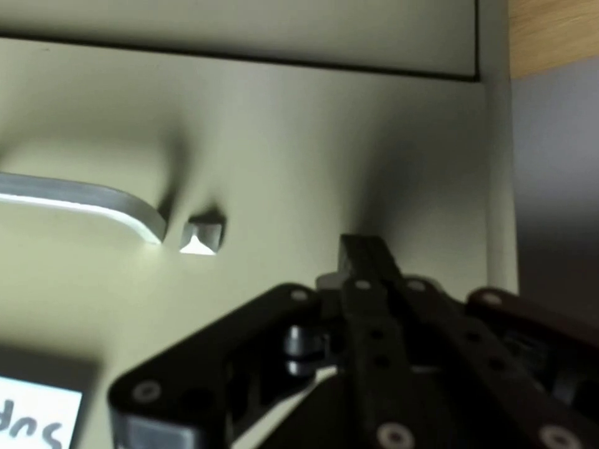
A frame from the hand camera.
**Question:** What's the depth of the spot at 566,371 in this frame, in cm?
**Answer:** About 10.8 centimeters

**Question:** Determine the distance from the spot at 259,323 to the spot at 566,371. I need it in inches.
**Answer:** About 2.8 inches

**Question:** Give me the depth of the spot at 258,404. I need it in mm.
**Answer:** About 108 millimeters

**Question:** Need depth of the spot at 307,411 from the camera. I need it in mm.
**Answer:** About 85 millimeters

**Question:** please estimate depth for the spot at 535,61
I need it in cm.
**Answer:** About 76.3 centimeters

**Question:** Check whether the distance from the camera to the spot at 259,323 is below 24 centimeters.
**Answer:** Yes

